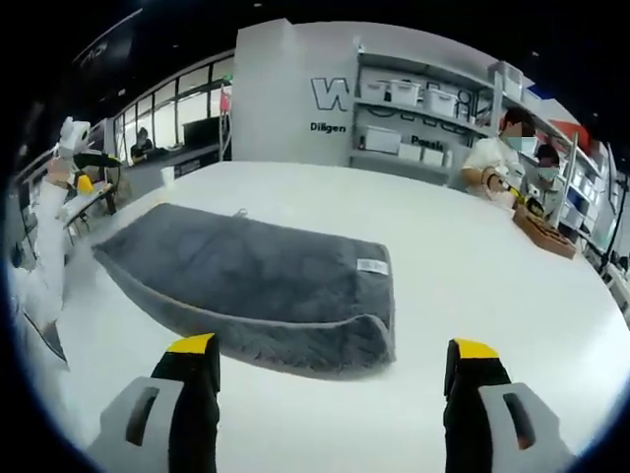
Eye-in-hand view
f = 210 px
Check: the spot at [349, 107] nearer than 0.97 metres to camera? no
Order the spot at [343, 328] and the spot at [313, 92] by distance to the camera: which is closest? spot at [343, 328]
When you look at this photo, can you tell me which of the two, the spot at [170, 227] or the spot at [406, 168], is positioned farther away from the camera that took it? spot at [406, 168]
Is the spot at [247, 155] nearer than 6 metres to the camera or not? yes
how far away is the spot at [247, 155] from the spot at [313, 92]
I need it in metres. Just the number. 1.26
Distance from the spot at [391, 336] to the spot at [343, 328] in metres? Just the number. 0.06
How far is the spot at [391, 336] from me, looking through this camera in metres? Just the number. 0.23
